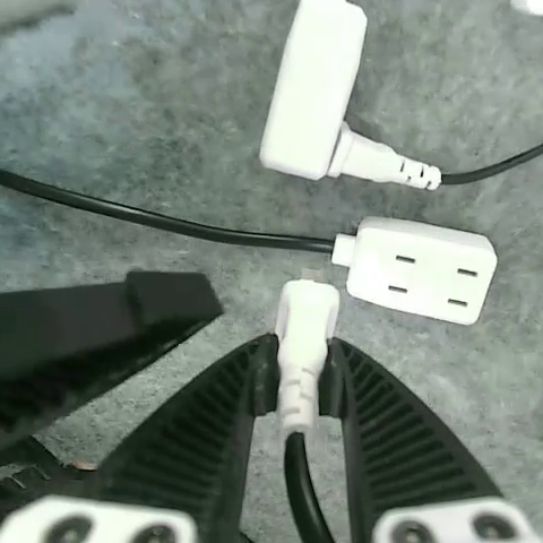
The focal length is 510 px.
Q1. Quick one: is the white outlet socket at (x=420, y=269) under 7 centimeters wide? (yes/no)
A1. Yes

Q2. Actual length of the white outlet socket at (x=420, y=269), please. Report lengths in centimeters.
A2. 5.8 centimeters

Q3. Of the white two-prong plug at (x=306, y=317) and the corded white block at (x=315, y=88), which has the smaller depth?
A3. The white two-prong plug

